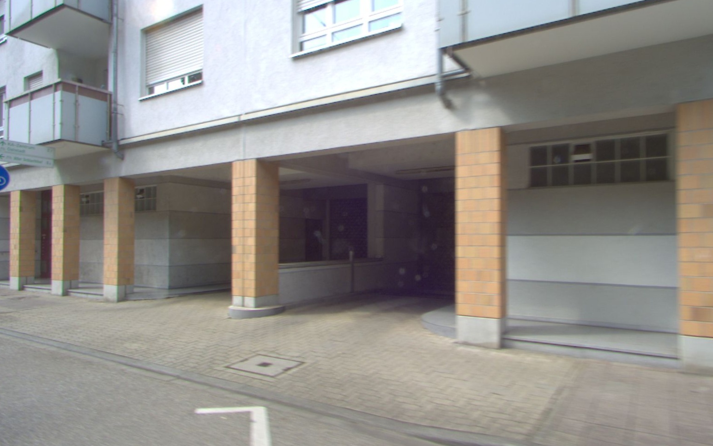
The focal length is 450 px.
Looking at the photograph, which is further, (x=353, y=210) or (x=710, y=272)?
(x=353, y=210)

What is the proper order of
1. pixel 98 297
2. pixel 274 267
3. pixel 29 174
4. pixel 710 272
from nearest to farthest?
1. pixel 710 272
2. pixel 274 267
3. pixel 98 297
4. pixel 29 174

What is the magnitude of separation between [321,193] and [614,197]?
10.8 metres

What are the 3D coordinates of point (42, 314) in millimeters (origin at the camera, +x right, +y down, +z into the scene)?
(-6346, 1776, 9643)

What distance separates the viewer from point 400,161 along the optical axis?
1003 cm

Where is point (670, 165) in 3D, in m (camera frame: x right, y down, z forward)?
(4.22, -0.74, 5.83)

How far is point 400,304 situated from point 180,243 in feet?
20.8

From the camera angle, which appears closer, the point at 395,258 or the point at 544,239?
the point at 544,239

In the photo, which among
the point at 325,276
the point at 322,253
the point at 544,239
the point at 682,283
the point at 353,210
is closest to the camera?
the point at 682,283

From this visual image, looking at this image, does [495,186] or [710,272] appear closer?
[710,272]

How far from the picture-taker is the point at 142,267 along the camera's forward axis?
41.6 feet

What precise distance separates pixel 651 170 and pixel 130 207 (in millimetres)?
10759

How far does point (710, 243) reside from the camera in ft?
14.8

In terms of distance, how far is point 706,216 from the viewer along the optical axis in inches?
178

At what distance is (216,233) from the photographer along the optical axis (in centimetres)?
1322

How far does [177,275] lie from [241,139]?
518cm

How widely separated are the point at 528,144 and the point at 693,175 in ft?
8.41

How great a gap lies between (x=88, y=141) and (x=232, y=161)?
4.18m

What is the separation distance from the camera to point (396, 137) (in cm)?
668

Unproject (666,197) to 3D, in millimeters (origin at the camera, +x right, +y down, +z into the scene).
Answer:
(4162, -336, 5819)

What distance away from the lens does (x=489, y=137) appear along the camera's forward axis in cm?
590

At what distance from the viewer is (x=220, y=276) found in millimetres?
13275

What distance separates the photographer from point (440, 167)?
414 inches
